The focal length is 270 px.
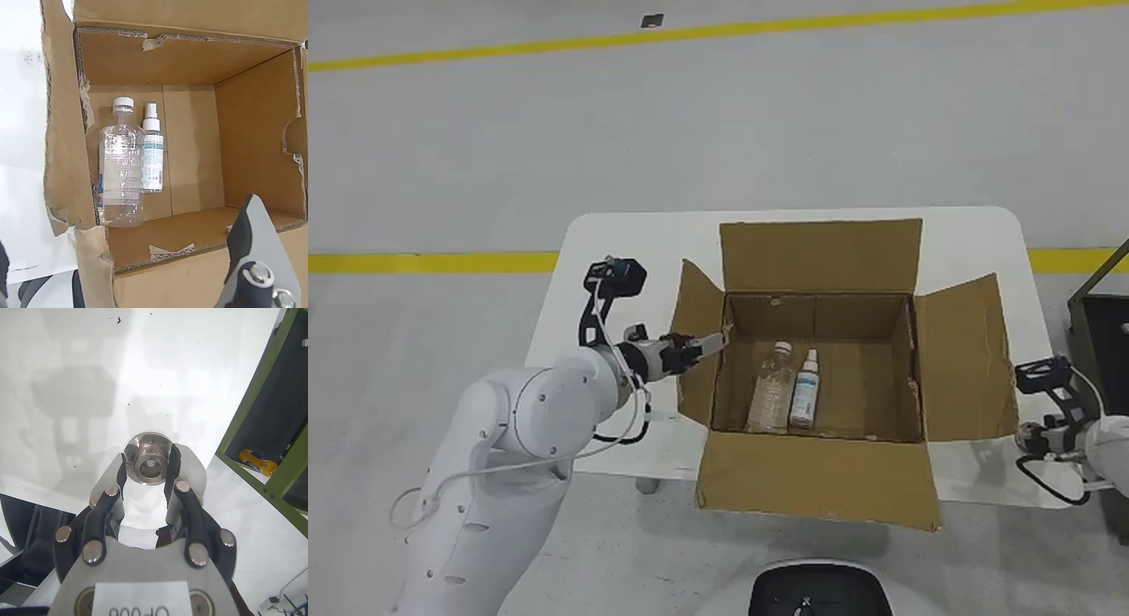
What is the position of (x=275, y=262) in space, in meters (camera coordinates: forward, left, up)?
(0.097, -0.044, -0.039)

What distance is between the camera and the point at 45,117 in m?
0.370

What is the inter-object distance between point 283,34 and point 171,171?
0.238m

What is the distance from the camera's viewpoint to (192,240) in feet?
1.064

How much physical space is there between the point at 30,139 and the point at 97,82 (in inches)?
4.97

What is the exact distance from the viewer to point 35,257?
0.347 meters

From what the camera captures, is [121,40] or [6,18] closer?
[121,40]

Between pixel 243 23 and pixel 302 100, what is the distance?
0.137m

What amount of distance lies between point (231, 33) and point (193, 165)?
0.219 meters

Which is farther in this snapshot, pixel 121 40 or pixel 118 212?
pixel 118 212

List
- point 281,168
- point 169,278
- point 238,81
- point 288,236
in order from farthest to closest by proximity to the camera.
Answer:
point 238,81 → point 281,168 → point 288,236 → point 169,278

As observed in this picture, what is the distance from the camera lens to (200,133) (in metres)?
0.493

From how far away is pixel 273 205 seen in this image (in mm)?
425

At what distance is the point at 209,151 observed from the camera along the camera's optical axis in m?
0.500

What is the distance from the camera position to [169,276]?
26.4 cm

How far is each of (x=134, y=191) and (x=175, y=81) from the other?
19.9 cm

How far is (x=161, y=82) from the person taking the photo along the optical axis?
444 mm

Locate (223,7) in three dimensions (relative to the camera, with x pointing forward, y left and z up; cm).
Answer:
(29.7, -7.0, 14.9)

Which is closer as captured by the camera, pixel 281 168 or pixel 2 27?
pixel 2 27

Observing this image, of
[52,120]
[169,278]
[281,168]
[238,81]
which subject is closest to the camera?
[52,120]

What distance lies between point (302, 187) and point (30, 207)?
1.236ft

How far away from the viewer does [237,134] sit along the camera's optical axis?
0.479m

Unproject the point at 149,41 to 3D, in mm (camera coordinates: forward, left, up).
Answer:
(297, 5, 119)
